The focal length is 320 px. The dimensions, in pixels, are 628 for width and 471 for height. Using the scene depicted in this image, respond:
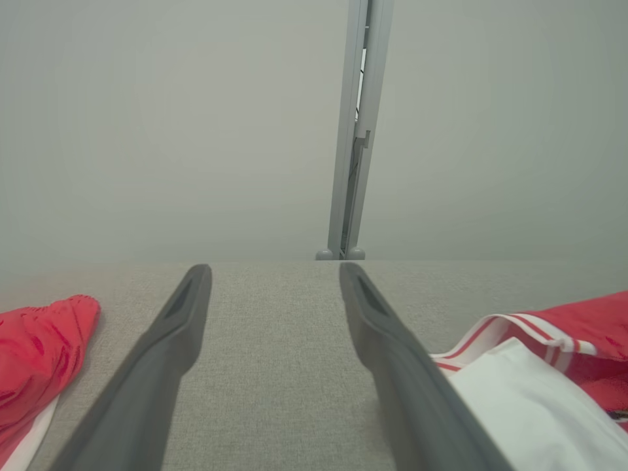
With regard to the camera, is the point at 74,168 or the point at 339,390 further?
the point at 74,168

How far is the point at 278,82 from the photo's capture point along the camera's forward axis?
59.5cm

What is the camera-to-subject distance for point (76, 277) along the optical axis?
38.8 cm

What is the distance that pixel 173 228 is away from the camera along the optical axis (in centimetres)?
69.6

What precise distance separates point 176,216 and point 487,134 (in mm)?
667

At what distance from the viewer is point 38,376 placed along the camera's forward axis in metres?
0.196

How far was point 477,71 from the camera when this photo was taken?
63.0 centimetres

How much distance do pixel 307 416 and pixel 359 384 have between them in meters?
0.050

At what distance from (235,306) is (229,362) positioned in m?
0.081

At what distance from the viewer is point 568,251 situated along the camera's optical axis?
818 millimetres

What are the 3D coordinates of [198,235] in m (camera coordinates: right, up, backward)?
(-0.262, 0.001, -0.709)

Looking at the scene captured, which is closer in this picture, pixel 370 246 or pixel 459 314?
pixel 459 314

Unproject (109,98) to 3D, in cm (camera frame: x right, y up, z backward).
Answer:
(-38.4, 26.0, -57.2)

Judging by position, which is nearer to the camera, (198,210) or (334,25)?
(334,25)

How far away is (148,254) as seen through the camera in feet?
2.348

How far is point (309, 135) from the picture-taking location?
0.643 m

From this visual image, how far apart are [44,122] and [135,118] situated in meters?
0.182

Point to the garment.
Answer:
(583, 366)
